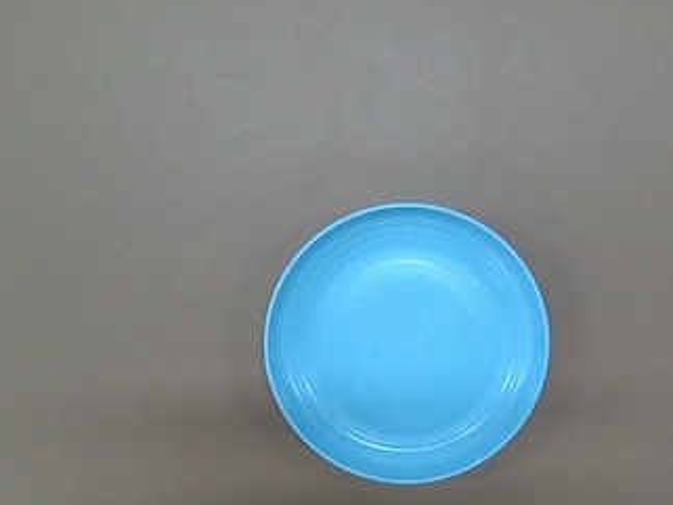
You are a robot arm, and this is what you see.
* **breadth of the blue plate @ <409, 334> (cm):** 20
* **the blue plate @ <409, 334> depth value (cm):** 58
